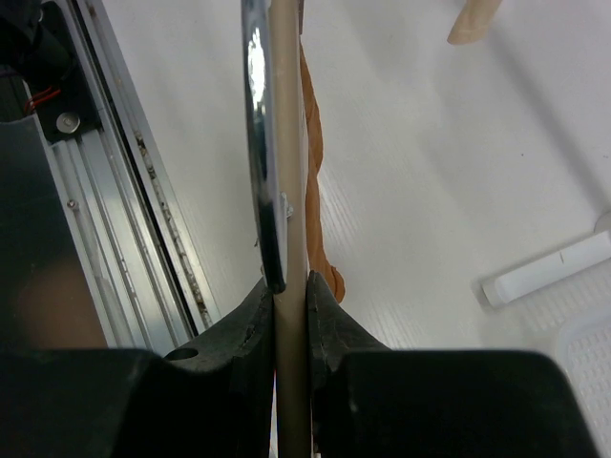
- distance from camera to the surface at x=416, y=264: 43.0cm
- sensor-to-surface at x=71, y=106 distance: 47.1cm
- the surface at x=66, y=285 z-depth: 43.3cm
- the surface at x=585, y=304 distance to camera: 41.5cm
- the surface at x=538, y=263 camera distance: 41.0cm
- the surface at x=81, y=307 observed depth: 42.7cm
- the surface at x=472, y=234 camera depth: 43.6cm
